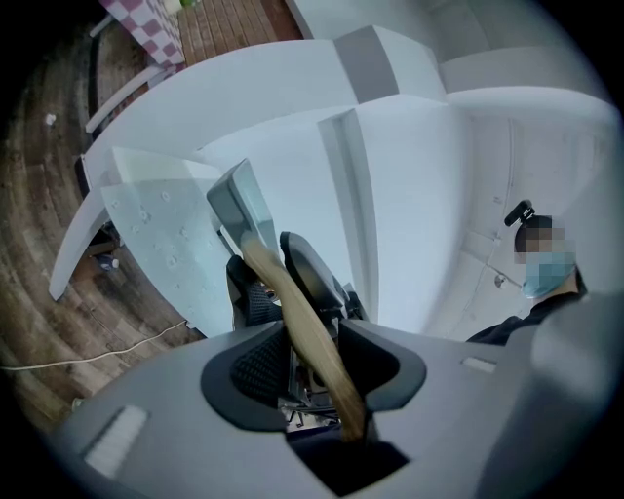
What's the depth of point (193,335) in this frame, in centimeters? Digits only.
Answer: 80.6
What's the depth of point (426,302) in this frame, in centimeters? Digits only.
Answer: 173.3
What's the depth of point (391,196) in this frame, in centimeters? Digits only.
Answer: 80.5
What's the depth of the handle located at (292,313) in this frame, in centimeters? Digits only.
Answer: 9.7
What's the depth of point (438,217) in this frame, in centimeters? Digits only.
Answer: 105.4
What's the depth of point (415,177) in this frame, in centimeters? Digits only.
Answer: 80.8
